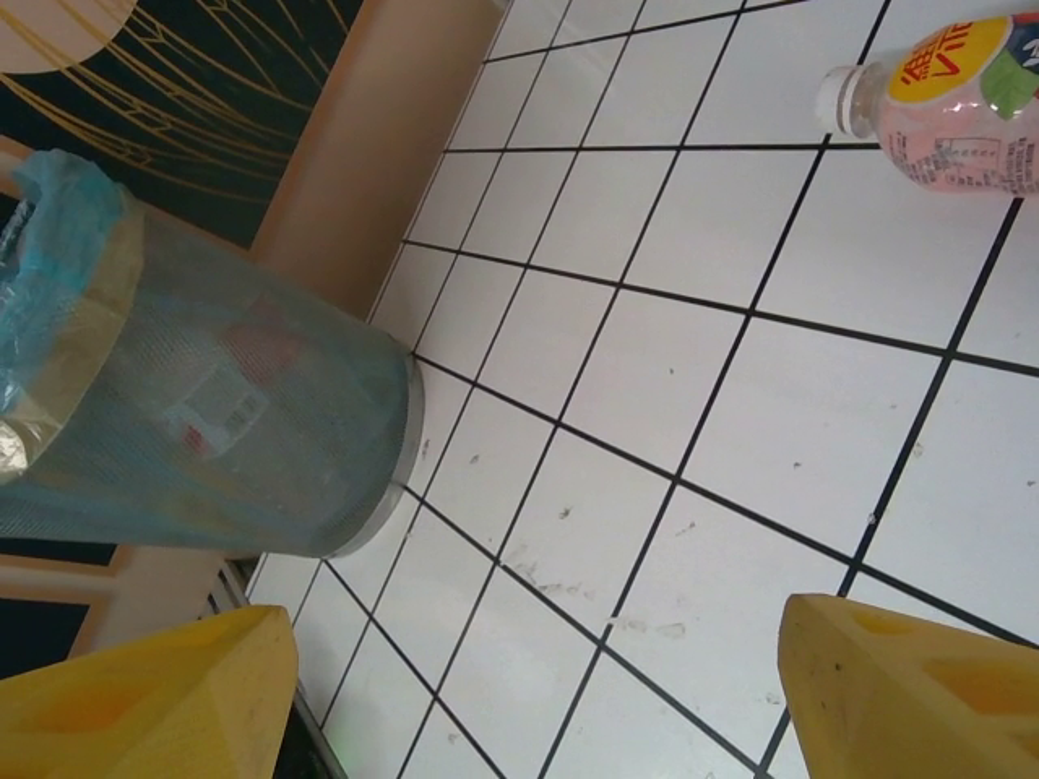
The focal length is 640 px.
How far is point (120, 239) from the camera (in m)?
0.36
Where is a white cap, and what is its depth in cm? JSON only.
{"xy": [841, 80], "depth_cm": 29.5}
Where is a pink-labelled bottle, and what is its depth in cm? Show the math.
Position in the image: (950, 112)
Opposite edges: (927, 38), (927, 187)
Size in pixels = 187 − 38 = 149 px
Actual size ≈ 5.9 cm
Distance = focal length × actual size / size in pixels = 640 × 5.9 / 149 = 25.3 cm
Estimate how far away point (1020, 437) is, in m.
0.25
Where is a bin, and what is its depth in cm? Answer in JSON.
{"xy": [192, 404], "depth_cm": 39.7}
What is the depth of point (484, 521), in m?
0.45
